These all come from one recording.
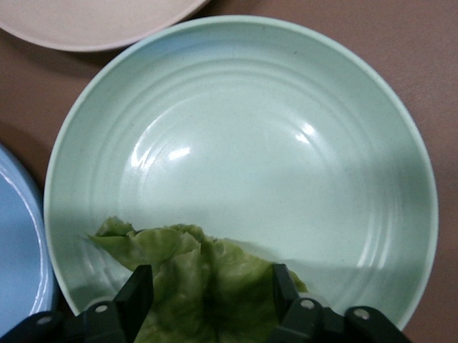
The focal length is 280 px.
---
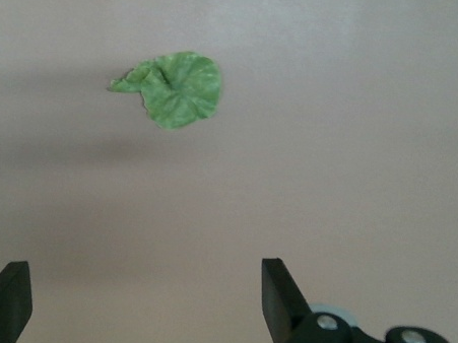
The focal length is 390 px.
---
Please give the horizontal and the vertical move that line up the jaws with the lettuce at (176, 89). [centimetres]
right: 2 and up: 6
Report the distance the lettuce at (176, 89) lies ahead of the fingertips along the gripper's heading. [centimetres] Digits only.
39
